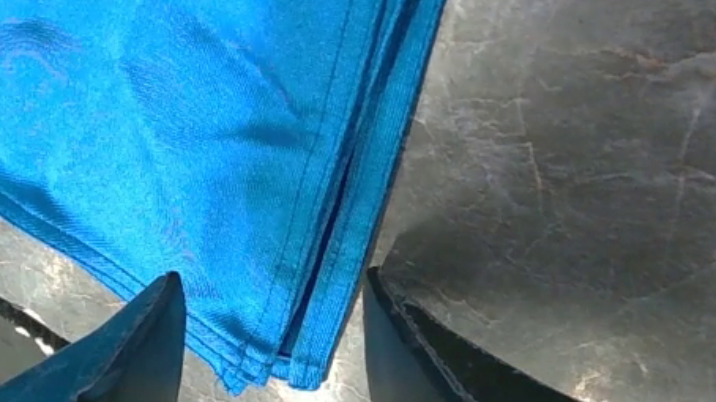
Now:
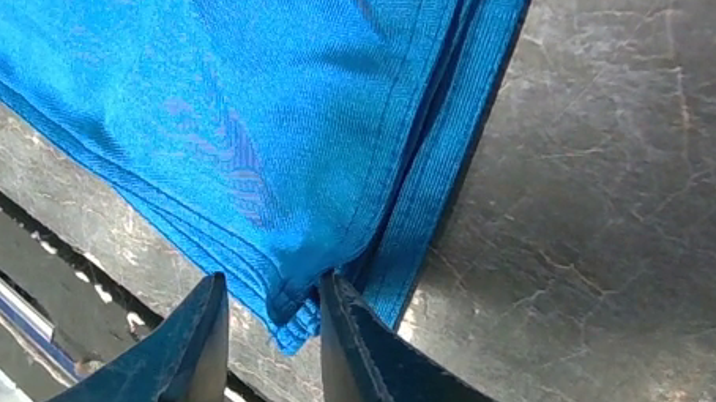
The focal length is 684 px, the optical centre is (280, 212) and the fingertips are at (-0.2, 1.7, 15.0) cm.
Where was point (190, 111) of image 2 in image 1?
[127, 178]
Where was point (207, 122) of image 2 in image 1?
[142, 189]
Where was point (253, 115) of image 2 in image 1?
[183, 183]
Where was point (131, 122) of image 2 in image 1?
[74, 188]
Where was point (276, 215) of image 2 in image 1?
[211, 270]
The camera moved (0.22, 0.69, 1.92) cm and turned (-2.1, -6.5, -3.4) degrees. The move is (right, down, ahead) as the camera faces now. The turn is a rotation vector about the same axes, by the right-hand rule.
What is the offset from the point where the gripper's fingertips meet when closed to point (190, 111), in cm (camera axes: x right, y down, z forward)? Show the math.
Same point in image 1: (127, 178)
Lens distortion: small
Corrected for the turn = (127, 178) rotated by (2.1, 6.5, 3.4) degrees = (209, 147)
Parallax in y = 147 - 111 = 36 px
Pixels from centre = 147 - 212 = -65 px
Depth = (focal length * move down - pixels from centre * move ahead) / parallax = (684 * 0.69 - (-65) * 1.92) / 36 = (471.96 - (-124.8)) / 36 = 596.76 / 36 = 16.6 cm
Right of the camera = (x - centre x) * depth / focal length = (190 - 280) * 16.6 / 684 = -2.2 cm
Down from the camera = (y - centre y) * depth / focal length = (111 - 212) * 16.6 / 684 = -2.5 cm
From the fingertips = (right, down, depth) - fingertips = (-2.2, -2.5, 16.6) - (-0.2, 1.7, 15.0) = (-2.0, -4.2, 1.6) cm
If I closed now, would that point be between the fingertips? no
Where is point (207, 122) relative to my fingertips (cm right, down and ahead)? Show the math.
Same point in image 1: (142, 189)
Lens distortion: small
Corrected for the turn = (142, 189) rotated by (2.1, 6.5, 3.4) degrees = (223, 159)
Parallax in y = 159 - 122 = 37 px
Pixels from centre = 159 - 212 = -53 px
Depth = (focal length * move down - pixels from centre * move ahead) / parallax = (684 * 0.69 - (-53) * 1.92) / 37 = (471.96 - (-101.76)) / 37 = 573.72 / 37 = 15.5 cm
Right of the camera = (x - centre x) * depth / focal length = (207 - 280) * 15.5 / 684 = -1.7 cm
Down from the camera = (y - centre y) * depth / focal length = (122 - 212) * 15.5 / 684 = -2.0 cm
From the fingertips = (right, down, depth) - fingertips = (-1.7, -2.0, 15.5) - (-0.2, 1.7, 15.0) = (-1.5, -3.7, 0.5) cm
If I closed now, would that point be between the fingertips? no
